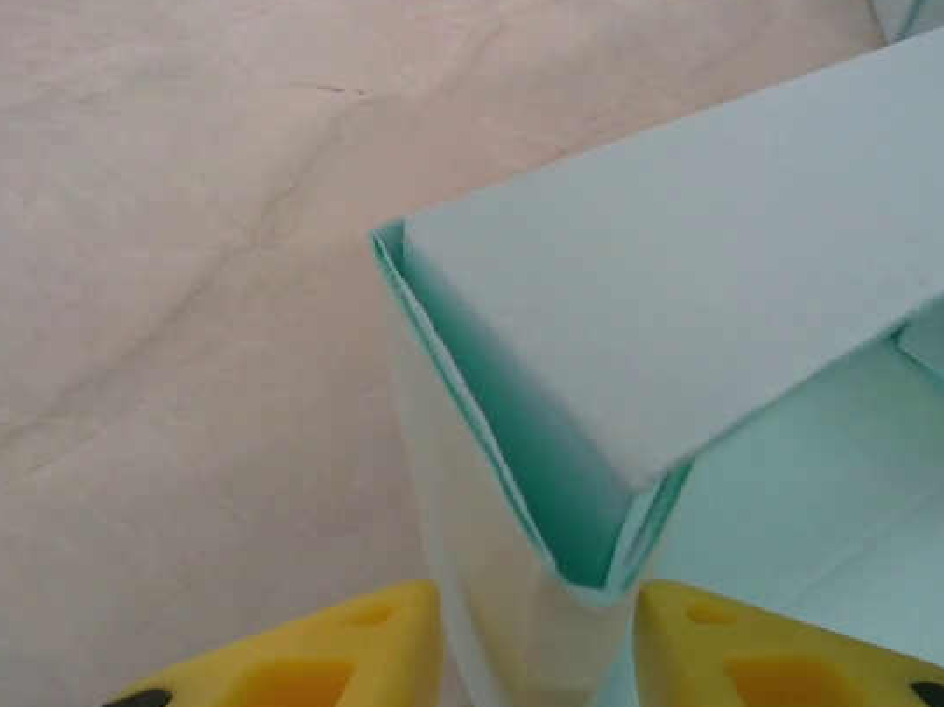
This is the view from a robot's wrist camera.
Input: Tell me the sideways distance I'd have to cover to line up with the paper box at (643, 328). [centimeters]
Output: right: 1.0 centimeters
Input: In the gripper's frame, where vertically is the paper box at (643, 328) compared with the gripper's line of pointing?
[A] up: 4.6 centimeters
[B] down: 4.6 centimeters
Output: A
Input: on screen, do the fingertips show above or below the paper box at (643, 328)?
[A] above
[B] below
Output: B
